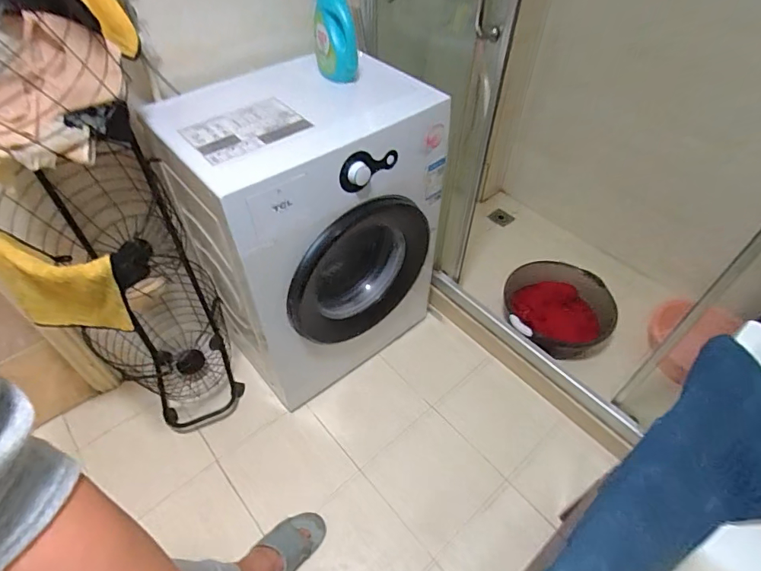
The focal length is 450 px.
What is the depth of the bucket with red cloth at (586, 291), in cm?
155.5
